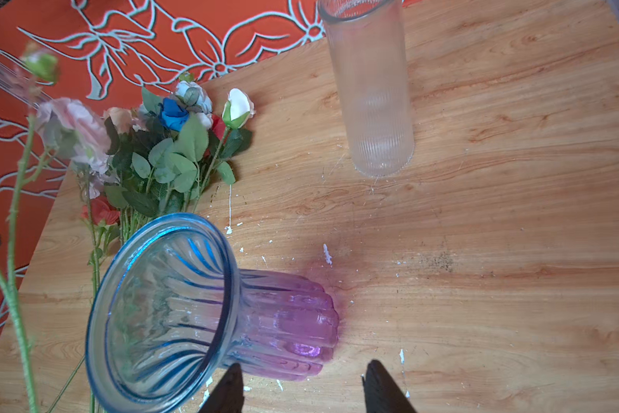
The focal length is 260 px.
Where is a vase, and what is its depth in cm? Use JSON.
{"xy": [186, 314], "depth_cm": 18.9}
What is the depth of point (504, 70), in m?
0.35
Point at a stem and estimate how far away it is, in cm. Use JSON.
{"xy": [217, 151], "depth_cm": 44.5}
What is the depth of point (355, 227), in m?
0.35
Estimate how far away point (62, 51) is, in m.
0.59
